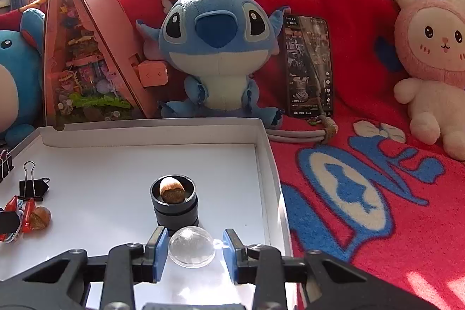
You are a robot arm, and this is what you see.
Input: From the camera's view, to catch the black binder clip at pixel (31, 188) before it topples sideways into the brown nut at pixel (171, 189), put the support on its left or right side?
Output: right
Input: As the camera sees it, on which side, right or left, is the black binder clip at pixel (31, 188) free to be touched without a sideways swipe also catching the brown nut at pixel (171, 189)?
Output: left
